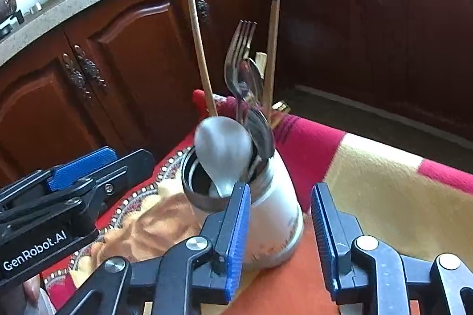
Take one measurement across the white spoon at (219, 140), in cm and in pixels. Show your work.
Actual span: about 5.8 cm
Edge pixels: (207, 118), (240, 176)
Apparent span = sqrt((240 - 207)^2 + (176 - 118)^2) = 67 px
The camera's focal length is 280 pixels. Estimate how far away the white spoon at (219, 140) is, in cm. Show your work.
Depth = focal length * actual span / apparent span = 280 * 5.8 / 67 = 24.2 cm
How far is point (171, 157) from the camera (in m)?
0.428
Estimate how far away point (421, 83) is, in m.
0.879
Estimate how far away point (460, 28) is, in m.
0.661
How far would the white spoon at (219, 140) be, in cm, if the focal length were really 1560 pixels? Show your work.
Depth = focal length * actual span / apparent span = 1560 * 5.8 / 67 = 135.0 cm
